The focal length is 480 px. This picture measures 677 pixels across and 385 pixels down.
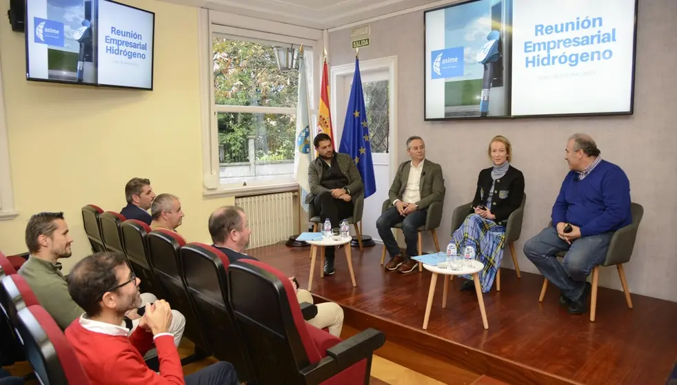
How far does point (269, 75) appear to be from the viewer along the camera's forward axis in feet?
18.9

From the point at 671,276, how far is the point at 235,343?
327 cm

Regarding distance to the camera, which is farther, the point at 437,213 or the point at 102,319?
the point at 437,213

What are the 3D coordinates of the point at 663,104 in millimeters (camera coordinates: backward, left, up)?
(-3498, -2392, 647)

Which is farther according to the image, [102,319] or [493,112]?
[493,112]

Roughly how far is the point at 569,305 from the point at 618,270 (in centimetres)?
58

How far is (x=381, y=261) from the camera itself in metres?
4.63

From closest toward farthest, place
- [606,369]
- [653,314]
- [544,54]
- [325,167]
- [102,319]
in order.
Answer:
[102,319]
[606,369]
[653,314]
[544,54]
[325,167]

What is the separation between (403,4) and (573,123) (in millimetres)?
2128

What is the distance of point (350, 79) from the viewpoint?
596 centimetres

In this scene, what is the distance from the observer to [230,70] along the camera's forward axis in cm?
539

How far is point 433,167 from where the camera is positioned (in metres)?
4.57

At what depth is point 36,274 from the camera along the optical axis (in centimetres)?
220

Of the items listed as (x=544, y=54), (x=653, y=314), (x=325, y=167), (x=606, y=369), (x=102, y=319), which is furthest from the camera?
(x=325, y=167)

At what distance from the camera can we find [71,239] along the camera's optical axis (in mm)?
2527

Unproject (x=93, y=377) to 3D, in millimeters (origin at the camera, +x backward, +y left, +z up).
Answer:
(-1438, 742, -560)

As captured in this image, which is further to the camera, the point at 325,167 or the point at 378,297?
the point at 325,167

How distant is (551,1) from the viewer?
155 inches

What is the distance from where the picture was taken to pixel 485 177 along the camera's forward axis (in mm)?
4074

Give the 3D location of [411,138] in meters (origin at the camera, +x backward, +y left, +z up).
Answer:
(-4.62, -0.71, 0.53)

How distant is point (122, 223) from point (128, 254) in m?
0.25

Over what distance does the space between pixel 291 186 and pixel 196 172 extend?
1.27 metres

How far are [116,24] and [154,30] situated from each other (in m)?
0.42
